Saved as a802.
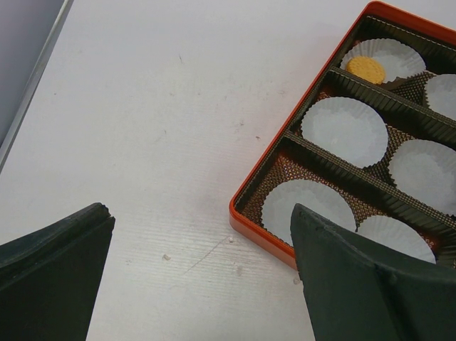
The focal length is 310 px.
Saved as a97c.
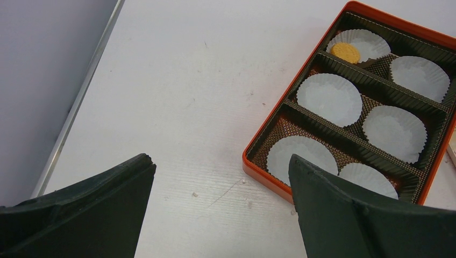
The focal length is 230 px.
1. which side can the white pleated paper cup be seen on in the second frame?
Right.
